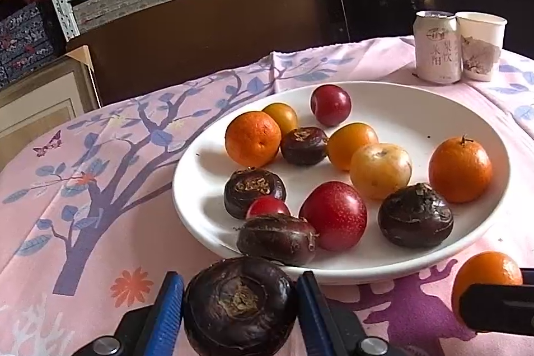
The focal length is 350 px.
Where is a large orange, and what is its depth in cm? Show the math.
Position in the image: (254, 135)
Endpoints: (225, 137), (280, 140)
Apparent size = √((280 − 225)² + (140 − 137)²) = 55 px
Actual size ≈ 4.5 cm
Distance from the camera = focal length × actual size ÷ apparent size = 350 × 4.5 ÷ 55 = 28.6 cm
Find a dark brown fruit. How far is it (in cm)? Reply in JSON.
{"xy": [412, 218], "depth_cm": 17.1}
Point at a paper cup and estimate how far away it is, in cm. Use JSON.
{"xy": [481, 31], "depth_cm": 31.1}
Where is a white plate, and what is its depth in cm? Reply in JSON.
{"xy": [410, 117], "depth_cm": 29.5}
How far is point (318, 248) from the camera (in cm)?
19.4
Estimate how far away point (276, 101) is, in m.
0.345
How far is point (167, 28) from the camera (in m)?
1.028
